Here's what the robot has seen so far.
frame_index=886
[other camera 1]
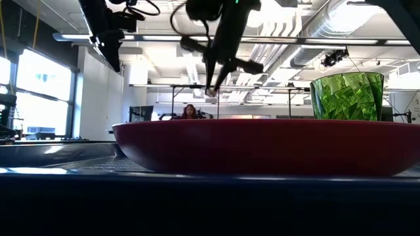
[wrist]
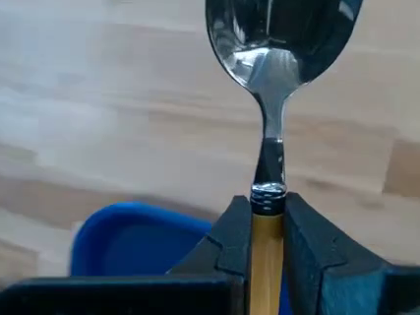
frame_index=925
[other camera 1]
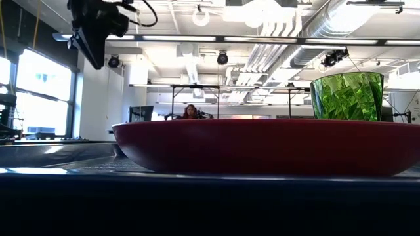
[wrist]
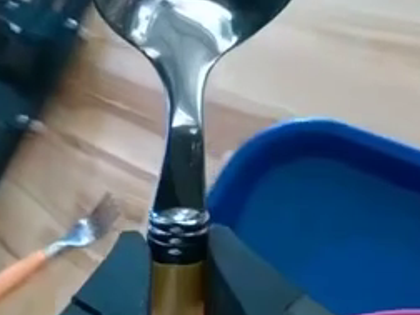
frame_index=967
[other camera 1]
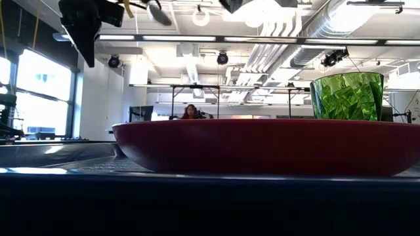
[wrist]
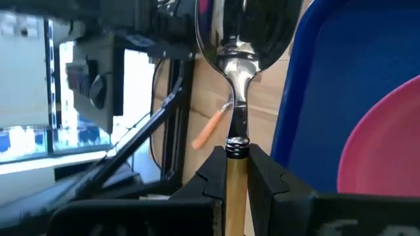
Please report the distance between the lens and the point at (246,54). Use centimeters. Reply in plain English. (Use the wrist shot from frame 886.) I'd estimate 10.1 cm.
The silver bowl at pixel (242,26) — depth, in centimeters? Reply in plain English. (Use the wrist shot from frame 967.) I'd estimate 9.6 cm.
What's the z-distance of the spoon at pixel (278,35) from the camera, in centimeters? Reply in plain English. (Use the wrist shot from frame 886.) Estimated at 9.7 cm.
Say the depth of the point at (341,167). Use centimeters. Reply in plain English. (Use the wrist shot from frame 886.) It's roughly 21.9 cm from the lens.
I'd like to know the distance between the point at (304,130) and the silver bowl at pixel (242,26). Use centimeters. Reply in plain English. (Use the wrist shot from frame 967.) ~23.5 cm
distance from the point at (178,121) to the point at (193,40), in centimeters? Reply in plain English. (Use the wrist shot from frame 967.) approx 18.6 cm
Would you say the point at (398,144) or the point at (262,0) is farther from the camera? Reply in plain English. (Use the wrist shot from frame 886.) The more distant is the point at (398,144).
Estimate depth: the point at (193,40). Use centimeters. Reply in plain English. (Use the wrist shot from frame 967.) Somewhere near 44.4 cm.
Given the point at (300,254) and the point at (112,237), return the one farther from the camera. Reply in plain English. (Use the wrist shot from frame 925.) The point at (112,237), it's more distant.
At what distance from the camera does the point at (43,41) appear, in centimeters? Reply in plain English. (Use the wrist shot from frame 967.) About 249.2 cm.
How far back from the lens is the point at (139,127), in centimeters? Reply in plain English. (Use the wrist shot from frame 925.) It's roughly 48.2 cm from the lens.
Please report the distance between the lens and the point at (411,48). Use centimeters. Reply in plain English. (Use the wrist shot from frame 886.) Close to 19.3 cm.
